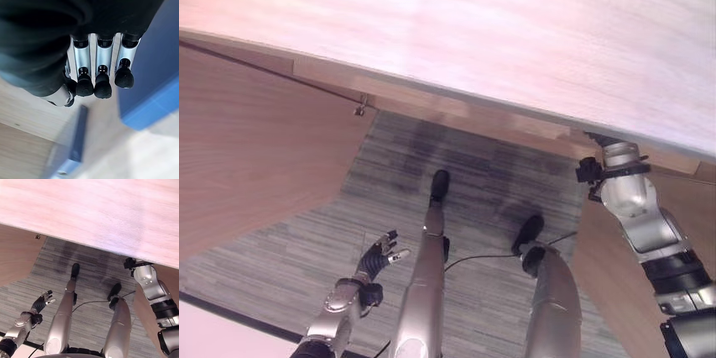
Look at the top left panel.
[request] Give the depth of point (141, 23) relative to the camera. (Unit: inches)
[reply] 2.7 inches
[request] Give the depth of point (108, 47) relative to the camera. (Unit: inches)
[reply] 4.5 inches
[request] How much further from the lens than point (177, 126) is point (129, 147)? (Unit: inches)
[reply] 1.7 inches
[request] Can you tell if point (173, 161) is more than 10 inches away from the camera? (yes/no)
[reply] no
